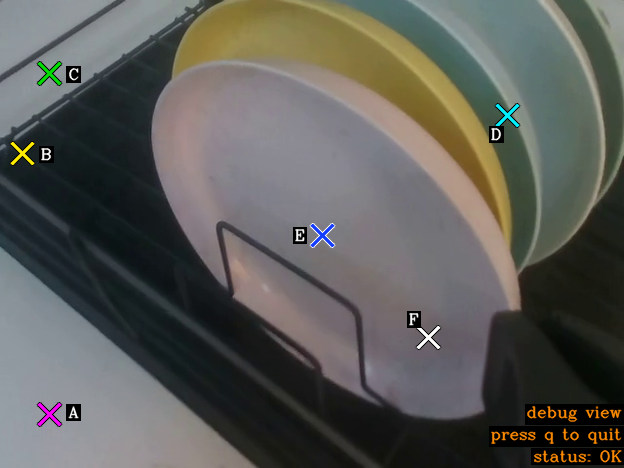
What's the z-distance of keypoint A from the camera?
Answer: 34.0 centimeters
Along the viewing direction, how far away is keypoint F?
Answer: 25.9 centimeters
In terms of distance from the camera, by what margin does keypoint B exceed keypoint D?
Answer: 22.6 centimeters
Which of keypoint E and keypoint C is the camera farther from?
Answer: keypoint C
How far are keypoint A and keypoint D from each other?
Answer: 29.2 centimeters
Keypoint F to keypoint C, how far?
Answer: 39.2 centimeters
